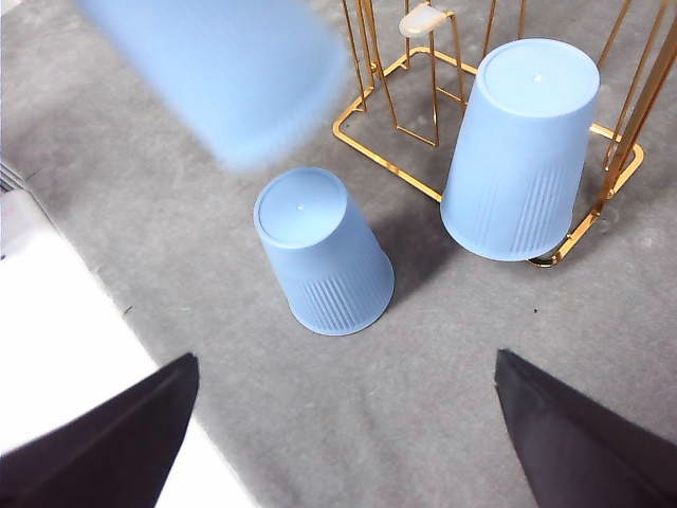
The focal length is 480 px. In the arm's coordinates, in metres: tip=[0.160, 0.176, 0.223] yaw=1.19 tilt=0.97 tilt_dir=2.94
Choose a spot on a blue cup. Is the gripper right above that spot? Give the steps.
Blue cup: at (332, 269)
Where the gripper would land: (429, 479)
Gap right in the picture ≈ -0.039 m
Gap up in the picture ≈ 0.101 m
Picture right, in the arm's axes = (cos(yaw), sin(yaw)) = (cos(1.19), sin(1.19)) = (0.372, 0.928)
Picture up, in the arm's axes = (-sin(yaw), cos(yaw)) = (-0.928, 0.372)
Move = gap right · picture right + gap up · picture up = -0.039 · (0.372, 0.928) + 0.101 · (-0.928, 0.372) = (-0.108, 0.001) m
Target = tip + move = (0.160, 0.176) + (-0.108, 0.001) = (0.052, 0.177) m
Distance to move = √((-0.108)² + 0.001²) = 0.108 m
Lined up (within 0.02 m)? 0.108 ≥ 0.02, so no
